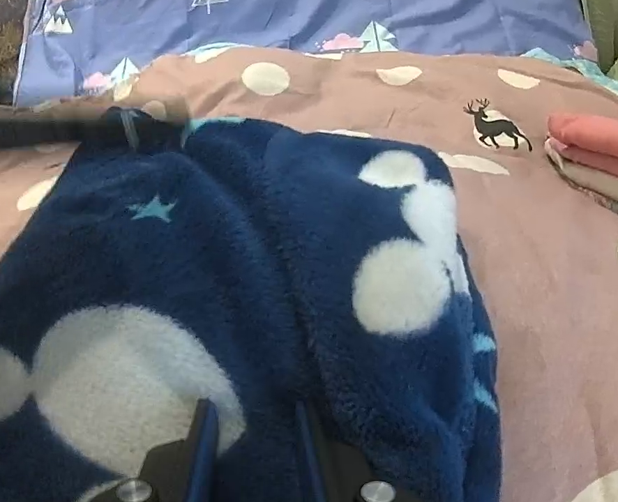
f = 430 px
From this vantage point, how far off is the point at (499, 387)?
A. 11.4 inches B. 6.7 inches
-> B. 6.7 inches
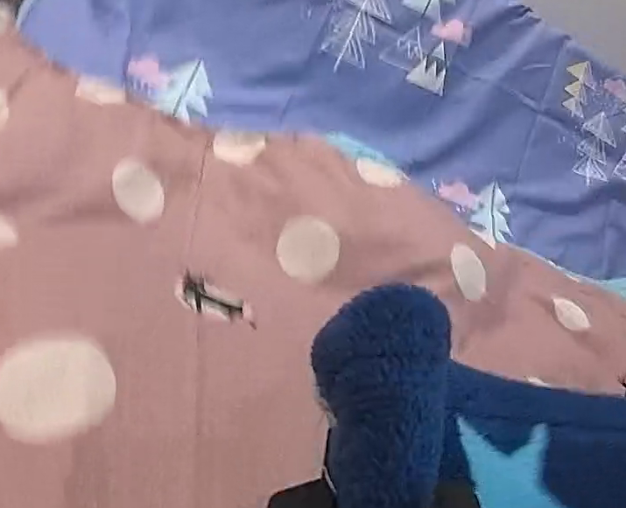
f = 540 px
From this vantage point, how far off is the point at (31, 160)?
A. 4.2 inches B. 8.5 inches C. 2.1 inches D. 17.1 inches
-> D. 17.1 inches
